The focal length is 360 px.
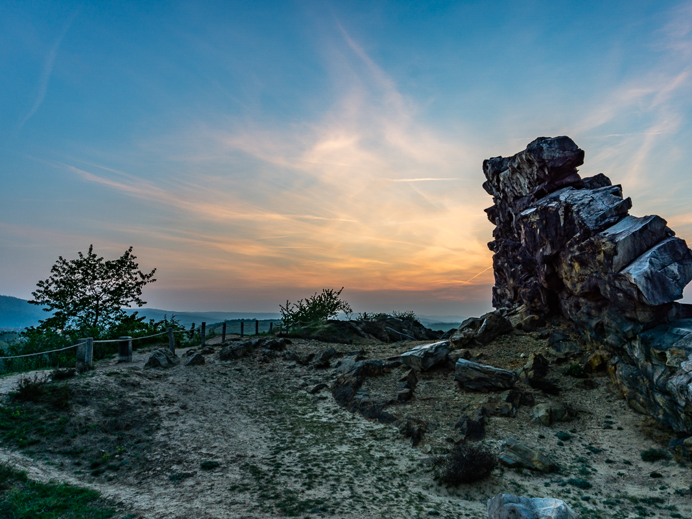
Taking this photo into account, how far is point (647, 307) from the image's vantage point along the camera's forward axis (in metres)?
15.0

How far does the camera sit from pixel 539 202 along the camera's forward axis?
2375cm

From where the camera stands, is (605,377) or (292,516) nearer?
(292,516)

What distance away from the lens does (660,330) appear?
14199 mm

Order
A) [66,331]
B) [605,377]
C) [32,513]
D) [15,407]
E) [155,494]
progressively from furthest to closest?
[66,331]
[605,377]
[15,407]
[155,494]
[32,513]

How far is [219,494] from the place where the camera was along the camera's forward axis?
10422mm

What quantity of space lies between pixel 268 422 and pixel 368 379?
21.3 ft

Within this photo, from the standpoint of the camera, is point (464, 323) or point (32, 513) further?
point (464, 323)

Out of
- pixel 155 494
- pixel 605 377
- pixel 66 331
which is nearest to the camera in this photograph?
pixel 155 494

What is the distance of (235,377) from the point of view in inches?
910

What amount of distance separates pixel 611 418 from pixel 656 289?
570 centimetres

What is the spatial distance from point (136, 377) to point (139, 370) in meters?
1.47

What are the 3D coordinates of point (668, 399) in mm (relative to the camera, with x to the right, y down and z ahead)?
(11785, 5097, 12849)

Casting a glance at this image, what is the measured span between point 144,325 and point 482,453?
30.9 metres

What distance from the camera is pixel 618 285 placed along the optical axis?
1587 centimetres

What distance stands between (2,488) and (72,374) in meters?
9.10

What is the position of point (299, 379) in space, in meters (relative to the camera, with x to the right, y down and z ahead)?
(-2.97, 7.71, 23.60)

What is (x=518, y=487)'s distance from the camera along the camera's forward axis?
11.2 m

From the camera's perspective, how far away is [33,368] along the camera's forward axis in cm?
2076

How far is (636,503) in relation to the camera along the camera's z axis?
10.4m

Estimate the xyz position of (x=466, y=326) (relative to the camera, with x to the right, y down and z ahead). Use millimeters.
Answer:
(9468, 5254, 28159)

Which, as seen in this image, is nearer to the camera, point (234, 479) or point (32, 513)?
point (32, 513)

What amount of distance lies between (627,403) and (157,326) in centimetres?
3659
